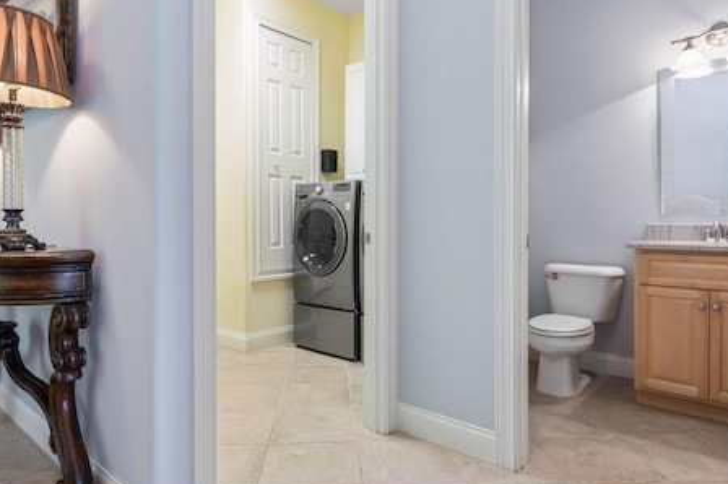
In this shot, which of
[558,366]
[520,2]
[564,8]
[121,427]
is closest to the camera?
[121,427]

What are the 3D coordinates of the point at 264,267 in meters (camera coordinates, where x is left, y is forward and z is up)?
(0.73, 3.52, -0.18)

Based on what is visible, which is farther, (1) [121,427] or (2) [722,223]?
(2) [722,223]

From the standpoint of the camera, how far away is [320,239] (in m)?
3.42

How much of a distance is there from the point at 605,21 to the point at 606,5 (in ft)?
0.32

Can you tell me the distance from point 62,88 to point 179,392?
954mm

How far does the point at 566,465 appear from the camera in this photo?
1863 millimetres

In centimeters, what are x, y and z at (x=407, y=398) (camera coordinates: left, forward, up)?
(-18, 212, -67)

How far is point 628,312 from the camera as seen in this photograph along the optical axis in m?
2.97

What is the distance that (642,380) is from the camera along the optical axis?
2.48 m

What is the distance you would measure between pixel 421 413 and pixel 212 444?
0.96 m

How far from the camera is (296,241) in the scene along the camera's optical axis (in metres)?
3.56

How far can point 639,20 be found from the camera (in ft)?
9.50

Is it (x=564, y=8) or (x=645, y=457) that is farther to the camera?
(x=564, y=8)

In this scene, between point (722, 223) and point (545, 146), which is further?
point (545, 146)

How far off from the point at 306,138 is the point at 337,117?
1.41ft

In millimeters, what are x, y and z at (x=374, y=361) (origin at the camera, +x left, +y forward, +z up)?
(-40, 2120, -512)

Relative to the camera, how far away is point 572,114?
313cm

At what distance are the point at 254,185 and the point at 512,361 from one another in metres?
2.25

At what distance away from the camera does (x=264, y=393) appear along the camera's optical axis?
2593 millimetres

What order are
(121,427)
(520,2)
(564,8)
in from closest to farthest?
(121,427), (520,2), (564,8)

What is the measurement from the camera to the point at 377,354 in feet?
6.92

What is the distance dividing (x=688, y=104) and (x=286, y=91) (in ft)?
8.38
